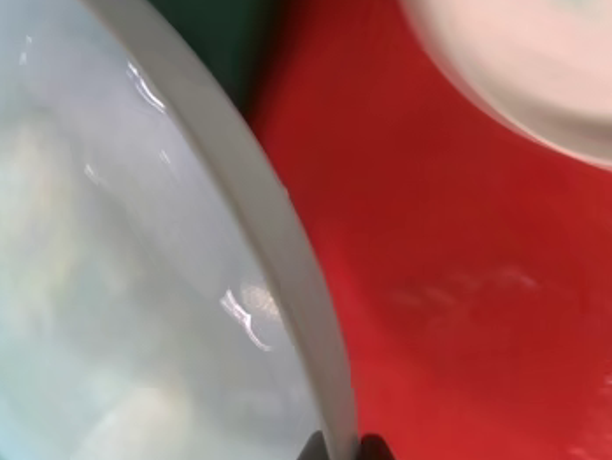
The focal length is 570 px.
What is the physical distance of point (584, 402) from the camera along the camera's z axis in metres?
0.21

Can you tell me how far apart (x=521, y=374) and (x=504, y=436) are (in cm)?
2.7

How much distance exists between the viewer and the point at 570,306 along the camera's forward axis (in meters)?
0.21

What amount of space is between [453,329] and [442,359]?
0.044ft

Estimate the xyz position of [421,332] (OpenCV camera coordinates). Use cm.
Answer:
(4.8, 4.3, 23.1)

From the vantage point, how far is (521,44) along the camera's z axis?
20.7 cm

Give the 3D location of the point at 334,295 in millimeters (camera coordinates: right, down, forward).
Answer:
(13, 28, 244)

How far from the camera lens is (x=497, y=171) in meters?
0.22

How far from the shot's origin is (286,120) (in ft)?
0.80

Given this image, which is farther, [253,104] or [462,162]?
[253,104]

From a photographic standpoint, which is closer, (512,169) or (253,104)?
(512,169)

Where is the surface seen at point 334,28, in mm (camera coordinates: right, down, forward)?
(12, -81, 233)

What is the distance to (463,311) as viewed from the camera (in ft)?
0.74

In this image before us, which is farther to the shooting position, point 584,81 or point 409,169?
point 409,169

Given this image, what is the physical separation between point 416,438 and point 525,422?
0.04 m

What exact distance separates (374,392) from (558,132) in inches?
5.03

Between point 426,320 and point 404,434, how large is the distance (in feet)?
0.17

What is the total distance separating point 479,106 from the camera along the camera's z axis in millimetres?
217

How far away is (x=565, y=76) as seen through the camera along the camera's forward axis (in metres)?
0.20

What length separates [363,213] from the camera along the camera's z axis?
9.30 inches

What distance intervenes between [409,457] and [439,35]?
0.566 ft
